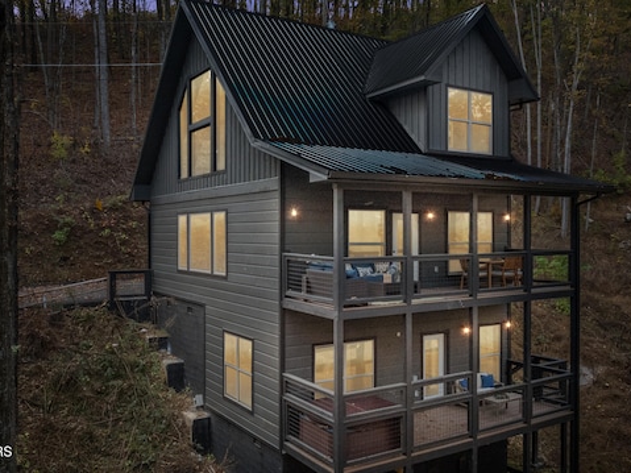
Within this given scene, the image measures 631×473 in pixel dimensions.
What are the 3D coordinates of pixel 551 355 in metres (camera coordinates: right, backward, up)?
(8.96, -19.32, -4.50)

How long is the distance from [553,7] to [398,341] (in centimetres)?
2416

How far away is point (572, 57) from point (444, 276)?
88.3 feet

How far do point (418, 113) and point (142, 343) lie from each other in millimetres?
10345

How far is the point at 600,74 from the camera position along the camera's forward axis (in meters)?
39.7

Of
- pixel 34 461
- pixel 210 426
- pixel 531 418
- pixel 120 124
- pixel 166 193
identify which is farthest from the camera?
pixel 120 124

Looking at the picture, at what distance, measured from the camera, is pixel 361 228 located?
12.0m

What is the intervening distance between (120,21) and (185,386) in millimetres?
39378

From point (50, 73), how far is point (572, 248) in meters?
36.0

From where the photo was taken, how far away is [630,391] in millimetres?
17764

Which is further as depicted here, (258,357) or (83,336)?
(83,336)

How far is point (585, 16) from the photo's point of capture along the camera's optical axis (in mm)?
26506

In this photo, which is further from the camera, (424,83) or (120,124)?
(120,124)

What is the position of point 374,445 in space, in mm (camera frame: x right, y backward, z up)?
(1118, -9662, -3929)

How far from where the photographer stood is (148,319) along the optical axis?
1725cm

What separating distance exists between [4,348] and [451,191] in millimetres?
8300

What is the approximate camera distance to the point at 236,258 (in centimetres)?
1275

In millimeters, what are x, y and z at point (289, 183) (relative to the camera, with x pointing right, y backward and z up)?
(-553, -11026, 1121)

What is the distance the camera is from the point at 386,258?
32.3 feet

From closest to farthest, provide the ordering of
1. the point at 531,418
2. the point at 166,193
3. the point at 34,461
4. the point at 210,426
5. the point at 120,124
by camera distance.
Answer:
the point at 34,461 → the point at 531,418 → the point at 210,426 → the point at 166,193 → the point at 120,124

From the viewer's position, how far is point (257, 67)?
13020mm

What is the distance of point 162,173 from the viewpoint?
56.0 ft

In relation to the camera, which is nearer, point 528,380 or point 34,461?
point 34,461
